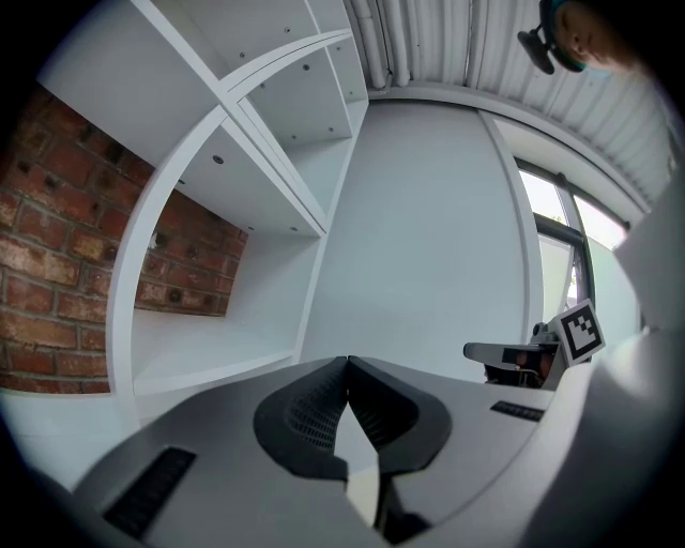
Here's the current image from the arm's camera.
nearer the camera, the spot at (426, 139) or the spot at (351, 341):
The spot at (351, 341)
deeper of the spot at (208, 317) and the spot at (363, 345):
The spot at (363, 345)
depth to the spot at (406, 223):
63.7 cm
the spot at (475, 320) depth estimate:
48.9 cm
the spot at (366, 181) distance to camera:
73.8 cm
